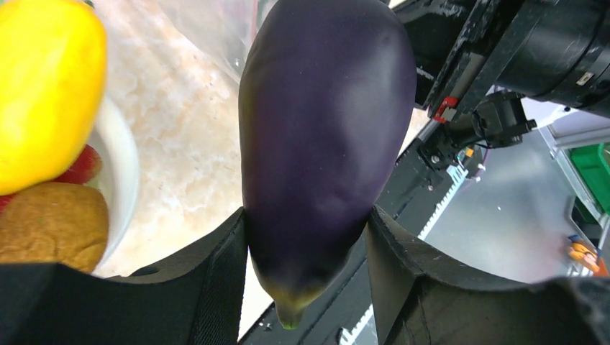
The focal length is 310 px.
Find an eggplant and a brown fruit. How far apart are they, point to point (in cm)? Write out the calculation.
Eggplant: at (326, 85), depth ≈ 10.9 cm
Brown fruit: at (54, 217), depth ≈ 16.7 cm
Offset across the image ≈ 15.5 cm
Depth offset = 16.7 - 10.9 = 5.8 cm
Straight-line distance = √(offset across the image² + depth offset²) = √(15.5² + 5.8²) = 16.5 cm
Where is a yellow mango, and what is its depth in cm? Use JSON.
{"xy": [54, 46], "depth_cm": 16.2}
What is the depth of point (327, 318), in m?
0.426
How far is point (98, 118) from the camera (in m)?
0.212
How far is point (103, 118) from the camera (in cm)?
21.3
